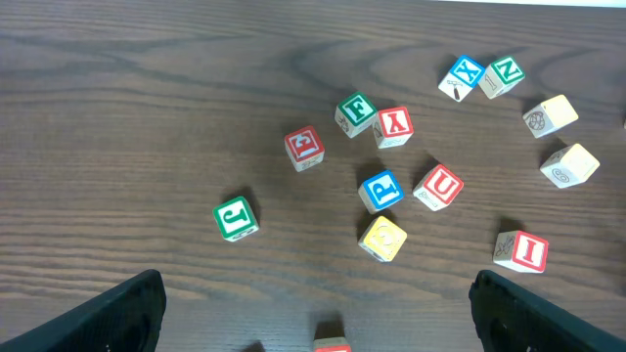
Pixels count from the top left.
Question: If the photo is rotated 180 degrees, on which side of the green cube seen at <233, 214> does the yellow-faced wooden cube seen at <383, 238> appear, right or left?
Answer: left

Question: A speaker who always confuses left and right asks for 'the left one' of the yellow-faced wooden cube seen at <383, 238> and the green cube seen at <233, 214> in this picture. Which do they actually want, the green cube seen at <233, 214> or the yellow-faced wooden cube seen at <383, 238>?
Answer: the yellow-faced wooden cube

